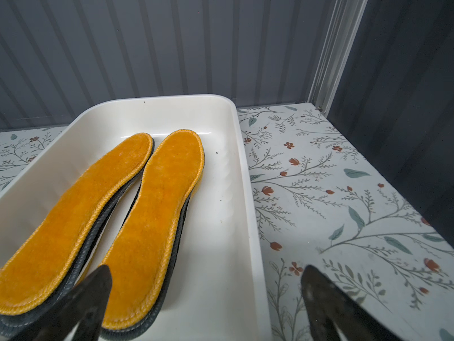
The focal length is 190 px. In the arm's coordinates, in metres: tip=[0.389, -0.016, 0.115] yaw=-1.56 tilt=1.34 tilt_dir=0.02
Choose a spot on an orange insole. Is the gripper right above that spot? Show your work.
Orange insole: pixel (24, 282)
Where the gripper would land: (214, 333)
Offset right in the image ~ -0.159 m
Offset up in the image ~ 0.025 m
Image right, in the arm's axes = (cos(yaw), sin(yaw)) = (cos(-1.56), sin(-1.56)) = (0.011, -1.000)
Image up, in the arm's axes = (-sin(yaw), cos(yaw)) = (1.000, 0.011)
Move = offset right * image right + offset up * image up = -0.159 * (0.011, -1.000) + 0.025 * (1.000, 0.011) = (0.023, 0.159) m
New position = tip + move = (0.389, -0.016) + (0.023, 0.159) = (0.412, 0.143) m
Length of the move = sqrt(0.023**2 + 0.159**2) = 0.161 m
Lined up (within 0.02 m)? 0.161 >= 0.02, so no
